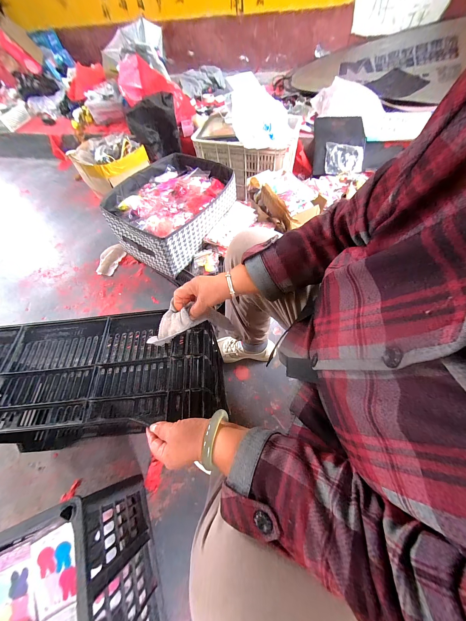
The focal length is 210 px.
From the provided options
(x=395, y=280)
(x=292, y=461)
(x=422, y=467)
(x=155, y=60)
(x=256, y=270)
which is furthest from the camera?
(x=155, y=60)

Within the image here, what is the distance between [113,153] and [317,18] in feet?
6.190

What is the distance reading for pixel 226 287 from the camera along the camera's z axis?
37.0 centimetres

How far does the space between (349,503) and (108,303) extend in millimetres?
1051

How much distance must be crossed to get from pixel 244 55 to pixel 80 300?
100.00 inches

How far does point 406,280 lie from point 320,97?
5.771ft

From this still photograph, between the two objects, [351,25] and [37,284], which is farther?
[351,25]

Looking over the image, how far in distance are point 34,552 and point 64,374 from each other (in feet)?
1.464

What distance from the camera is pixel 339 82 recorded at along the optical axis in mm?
1344

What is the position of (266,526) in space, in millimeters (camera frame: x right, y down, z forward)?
(34, 216, 213)

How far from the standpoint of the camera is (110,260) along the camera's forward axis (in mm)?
1101

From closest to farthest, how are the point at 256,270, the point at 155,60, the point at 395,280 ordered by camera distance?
the point at 395,280 → the point at 256,270 → the point at 155,60

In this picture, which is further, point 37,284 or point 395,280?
point 37,284

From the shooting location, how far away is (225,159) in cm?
109.9

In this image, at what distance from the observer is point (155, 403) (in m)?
0.359

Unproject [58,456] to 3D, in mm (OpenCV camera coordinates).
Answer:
(-549, 461, 668)

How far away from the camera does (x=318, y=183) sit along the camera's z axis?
1.194m

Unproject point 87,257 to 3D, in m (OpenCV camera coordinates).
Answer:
(-0.808, -0.293, 1.178)

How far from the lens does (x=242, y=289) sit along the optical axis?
37.0cm

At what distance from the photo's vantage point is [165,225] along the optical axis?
2.155 feet

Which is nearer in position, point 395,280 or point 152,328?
point 395,280

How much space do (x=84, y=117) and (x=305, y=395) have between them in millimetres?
2546

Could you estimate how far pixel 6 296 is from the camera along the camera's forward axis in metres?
1.036
